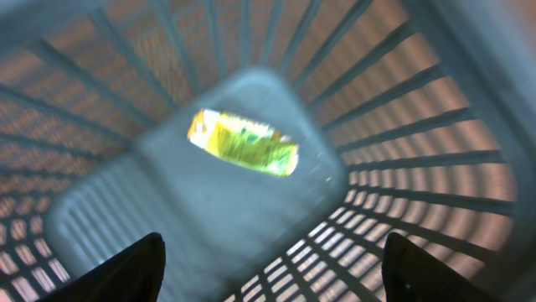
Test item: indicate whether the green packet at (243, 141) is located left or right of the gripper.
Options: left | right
left
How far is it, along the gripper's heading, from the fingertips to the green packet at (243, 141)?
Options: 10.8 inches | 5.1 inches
10.8 inches
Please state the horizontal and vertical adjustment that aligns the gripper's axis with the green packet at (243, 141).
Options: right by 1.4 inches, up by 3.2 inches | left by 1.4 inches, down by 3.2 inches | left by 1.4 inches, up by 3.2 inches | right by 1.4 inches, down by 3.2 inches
left by 1.4 inches, down by 3.2 inches
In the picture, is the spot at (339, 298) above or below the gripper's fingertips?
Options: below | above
below
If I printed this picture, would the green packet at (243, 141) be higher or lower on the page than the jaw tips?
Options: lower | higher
higher
